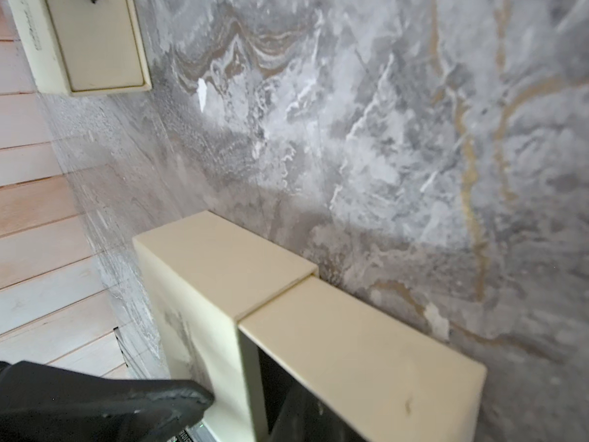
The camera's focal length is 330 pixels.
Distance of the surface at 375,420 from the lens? The depth is 67 millimetres.
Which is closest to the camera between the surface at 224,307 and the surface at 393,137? Going with the surface at 393,137.
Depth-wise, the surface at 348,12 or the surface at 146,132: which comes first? Looks like the surface at 348,12.
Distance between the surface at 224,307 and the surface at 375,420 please The distance is about 52 millimetres.
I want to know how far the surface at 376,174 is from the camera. That's 85 millimetres.
